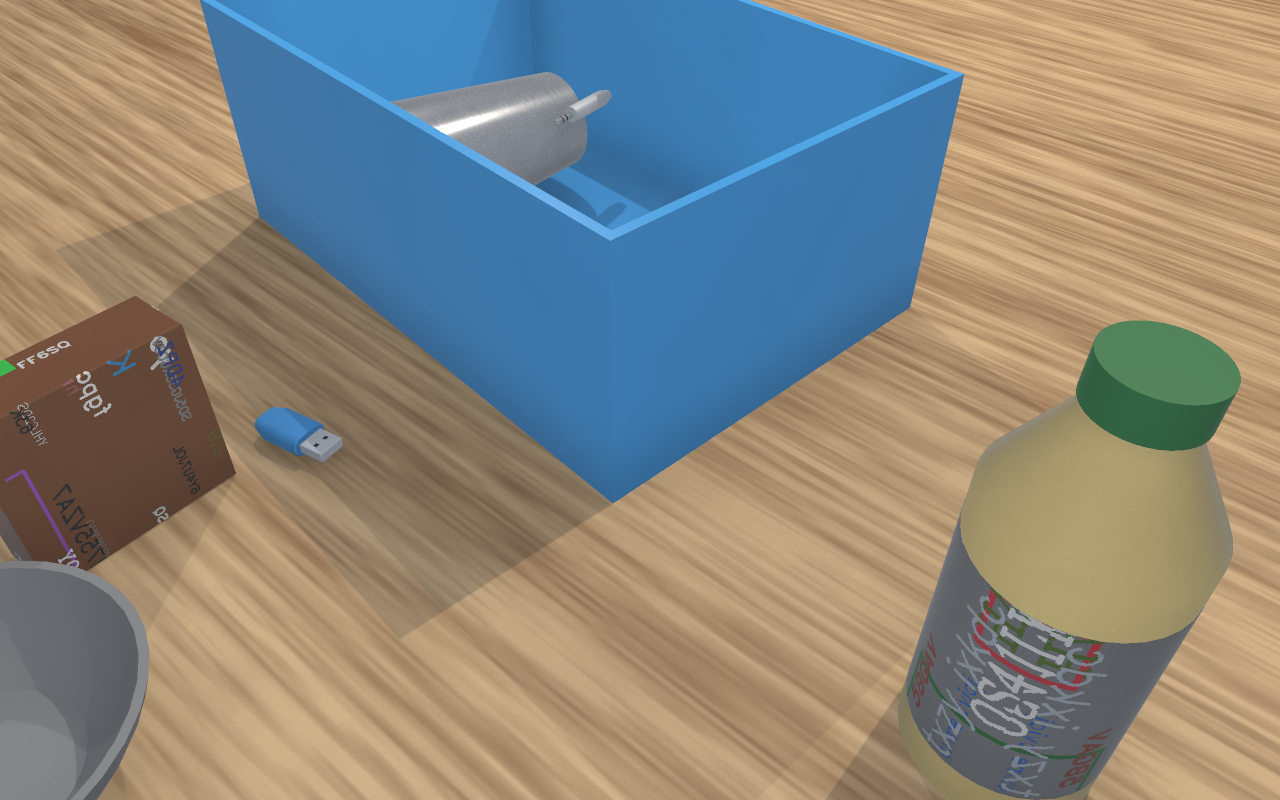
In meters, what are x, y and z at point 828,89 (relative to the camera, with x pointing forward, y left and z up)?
(0.462, -0.089, 0.147)

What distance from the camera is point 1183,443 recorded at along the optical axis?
0.209 m

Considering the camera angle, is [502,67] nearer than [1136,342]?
No

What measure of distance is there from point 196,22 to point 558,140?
0.431 meters

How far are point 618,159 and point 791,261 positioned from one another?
24.3cm

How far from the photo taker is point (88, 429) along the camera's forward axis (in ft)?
1.092

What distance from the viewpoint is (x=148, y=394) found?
0.346m

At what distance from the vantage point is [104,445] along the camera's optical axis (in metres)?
0.340

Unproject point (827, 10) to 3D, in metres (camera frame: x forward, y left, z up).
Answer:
(0.816, -0.157, 0.326)

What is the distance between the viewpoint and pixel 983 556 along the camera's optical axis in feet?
0.795

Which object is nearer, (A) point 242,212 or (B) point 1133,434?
(B) point 1133,434

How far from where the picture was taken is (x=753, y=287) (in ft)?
1.242

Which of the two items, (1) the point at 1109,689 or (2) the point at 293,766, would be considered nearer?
(1) the point at 1109,689

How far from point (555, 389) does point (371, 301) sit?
0.150 m

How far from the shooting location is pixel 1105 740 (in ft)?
0.858

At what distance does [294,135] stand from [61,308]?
14.8 centimetres

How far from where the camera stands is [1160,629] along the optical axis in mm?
228
